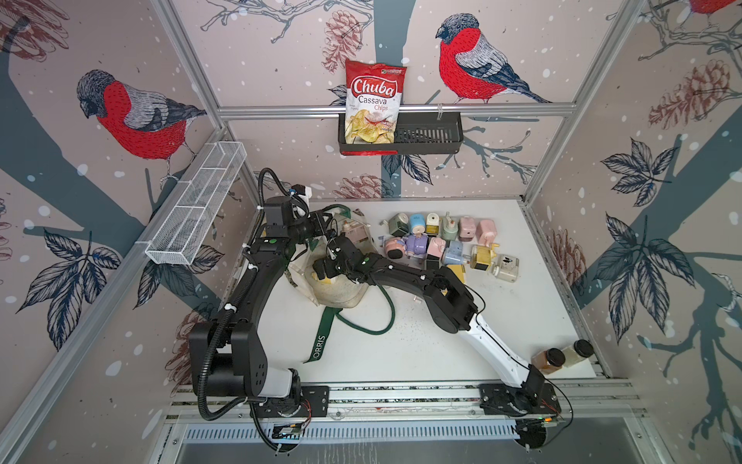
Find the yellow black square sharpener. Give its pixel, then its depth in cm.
(480, 256), 99.2 cm
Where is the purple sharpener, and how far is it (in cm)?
(419, 245), 101.0 cm
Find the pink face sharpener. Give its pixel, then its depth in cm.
(394, 246), 100.1 cm
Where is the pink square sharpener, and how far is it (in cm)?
(487, 230), 103.5 cm
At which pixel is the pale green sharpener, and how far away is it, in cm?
(450, 232), 104.7 cm
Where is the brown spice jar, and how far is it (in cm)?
(551, 360), 71.6 cm
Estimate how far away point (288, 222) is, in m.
0.667
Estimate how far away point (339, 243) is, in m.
0.784
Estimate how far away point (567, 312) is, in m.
0.913
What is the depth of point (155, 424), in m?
0.698
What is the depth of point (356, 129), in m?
0.894
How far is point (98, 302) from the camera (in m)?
0.547
